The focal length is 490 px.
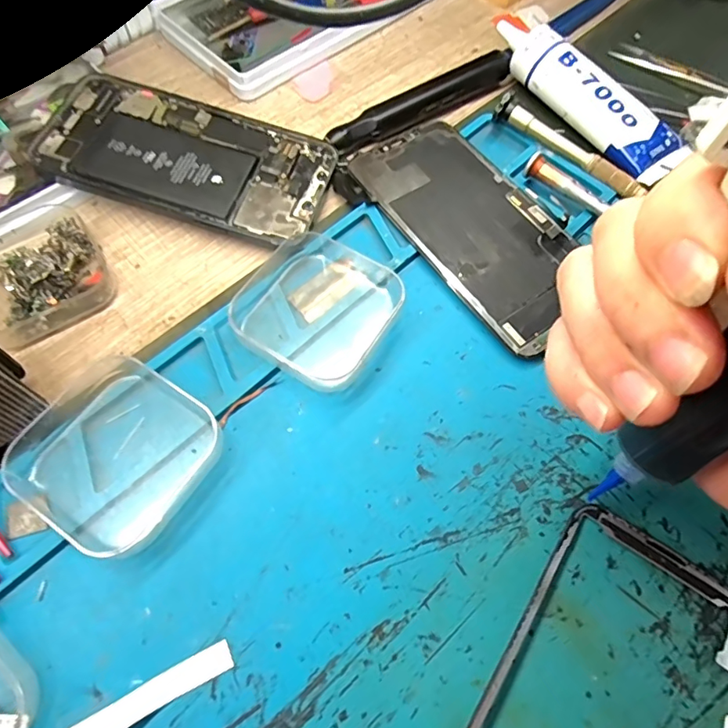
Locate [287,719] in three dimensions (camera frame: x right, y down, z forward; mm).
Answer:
(-25, 116, 160)

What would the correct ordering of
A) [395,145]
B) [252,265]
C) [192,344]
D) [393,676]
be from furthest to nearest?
[395,145], [252,265], [192,344], [393,676]

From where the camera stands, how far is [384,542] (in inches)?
7.30

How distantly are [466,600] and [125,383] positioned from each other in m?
0.159

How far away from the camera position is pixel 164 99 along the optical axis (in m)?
0.268

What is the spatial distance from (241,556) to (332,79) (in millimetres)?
280

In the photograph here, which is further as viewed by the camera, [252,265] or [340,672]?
[252,265]

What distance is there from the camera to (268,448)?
200mm

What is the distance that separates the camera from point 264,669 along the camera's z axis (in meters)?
0.167

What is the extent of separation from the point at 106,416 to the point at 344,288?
0.116m

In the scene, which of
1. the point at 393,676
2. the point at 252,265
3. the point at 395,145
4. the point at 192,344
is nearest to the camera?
the point at 393,676

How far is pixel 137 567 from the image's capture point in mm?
179

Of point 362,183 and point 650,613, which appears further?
point 362,183

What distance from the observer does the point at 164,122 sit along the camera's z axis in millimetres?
262

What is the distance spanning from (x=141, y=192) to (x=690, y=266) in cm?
23.5

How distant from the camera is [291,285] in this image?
0.232 meters

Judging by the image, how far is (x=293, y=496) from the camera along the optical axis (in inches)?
7.55

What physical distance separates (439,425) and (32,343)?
187 mm

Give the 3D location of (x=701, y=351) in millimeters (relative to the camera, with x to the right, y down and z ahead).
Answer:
(70, -3, 103)

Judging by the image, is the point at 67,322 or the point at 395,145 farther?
the point at 395,145

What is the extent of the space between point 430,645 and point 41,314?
0.210 m

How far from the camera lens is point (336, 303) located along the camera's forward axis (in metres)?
0.229

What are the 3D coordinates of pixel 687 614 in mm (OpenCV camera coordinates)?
(115, 89, 176)
